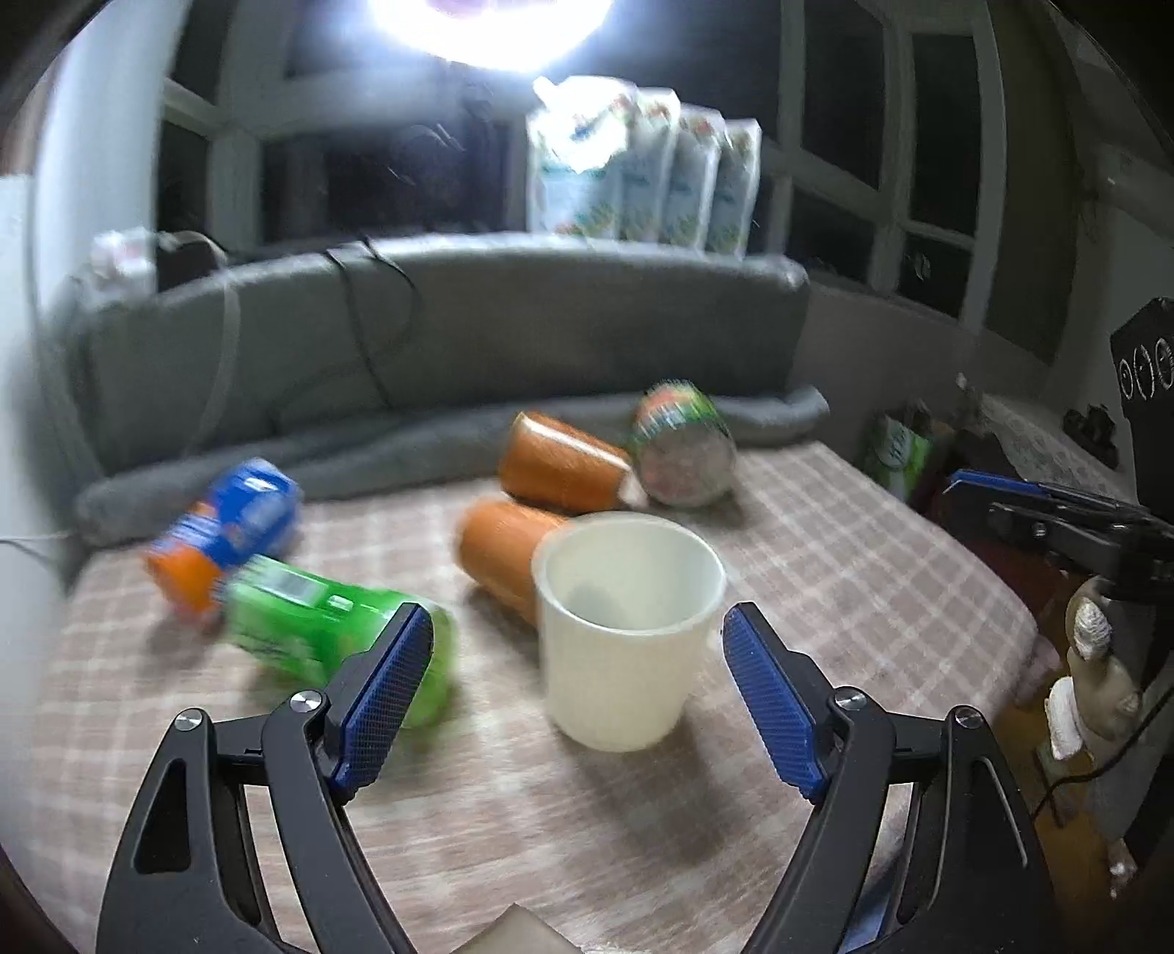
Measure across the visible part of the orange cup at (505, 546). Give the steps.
Real size ≈ 5.4 cm
Edge pixels: (489, 593), (520, 504)
Size in the image = √((520 - 489)² + (593 - 504)²) = 94 px
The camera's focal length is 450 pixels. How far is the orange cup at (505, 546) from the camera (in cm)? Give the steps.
Distance = focal length · real size / size in the image = 450 · 5.4 / 94 = 25.9 cm
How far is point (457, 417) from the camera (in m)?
0.377
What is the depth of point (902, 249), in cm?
139.1
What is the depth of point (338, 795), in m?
0.055
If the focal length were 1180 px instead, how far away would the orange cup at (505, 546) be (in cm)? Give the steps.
Distance = focal length · real size / size in the image = 1180 · 5.4 / 94 = 67.8 cm
